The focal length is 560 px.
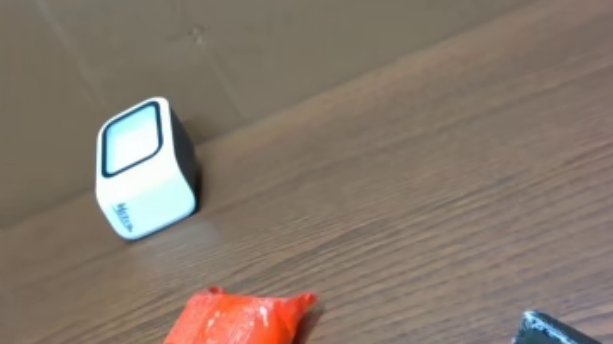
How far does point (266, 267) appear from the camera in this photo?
427 mm

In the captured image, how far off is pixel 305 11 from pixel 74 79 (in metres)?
0.29

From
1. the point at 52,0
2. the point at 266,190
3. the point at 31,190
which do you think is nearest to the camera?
the point at 266,190

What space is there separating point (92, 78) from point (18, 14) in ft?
0.36

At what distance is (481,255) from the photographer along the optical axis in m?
0.35

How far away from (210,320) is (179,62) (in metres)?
0.37

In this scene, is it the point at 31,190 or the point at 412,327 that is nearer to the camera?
the point at 412,327

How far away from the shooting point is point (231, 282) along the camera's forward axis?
429 millimetres

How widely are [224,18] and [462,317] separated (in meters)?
0.41

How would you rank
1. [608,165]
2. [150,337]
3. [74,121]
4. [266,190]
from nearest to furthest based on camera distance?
1. [608,165]
2. [150,337]
3. [266,190]
4. [74,121]

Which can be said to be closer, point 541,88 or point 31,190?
point 541,88

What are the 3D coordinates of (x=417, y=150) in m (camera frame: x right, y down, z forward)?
(0.088, -0.018, 0.468)

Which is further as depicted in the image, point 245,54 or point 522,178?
point 245,54

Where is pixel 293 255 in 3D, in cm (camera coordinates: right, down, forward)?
(-1.1, 6.2, 42.5)

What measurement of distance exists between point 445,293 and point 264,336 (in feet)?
0.35

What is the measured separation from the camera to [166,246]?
1.696 feet

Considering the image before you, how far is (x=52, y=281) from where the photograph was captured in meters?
0.56

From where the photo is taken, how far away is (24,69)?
63.5 centimetres

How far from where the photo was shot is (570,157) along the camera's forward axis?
1.265 ft

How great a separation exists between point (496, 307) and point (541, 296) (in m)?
0.02

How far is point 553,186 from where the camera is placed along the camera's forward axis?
370 mm

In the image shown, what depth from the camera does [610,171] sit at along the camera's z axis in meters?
0.36

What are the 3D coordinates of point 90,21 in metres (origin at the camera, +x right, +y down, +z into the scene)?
(-0.246, -0.172, 0.603)
